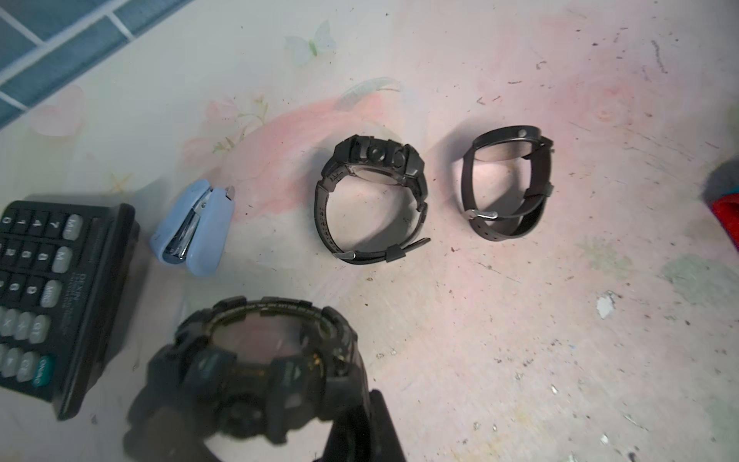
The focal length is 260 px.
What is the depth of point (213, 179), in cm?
20.1
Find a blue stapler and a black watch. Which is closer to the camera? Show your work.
Blue stapler: pixel (188, 239), depth ≈ 17.5 cm
Black watch: pixel (381, 161), depth ≈ 14.4 cm
Comparison: 14.4 < 17.5
Closer to the camera: black watch
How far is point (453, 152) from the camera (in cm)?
19.3
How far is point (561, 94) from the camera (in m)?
0.197
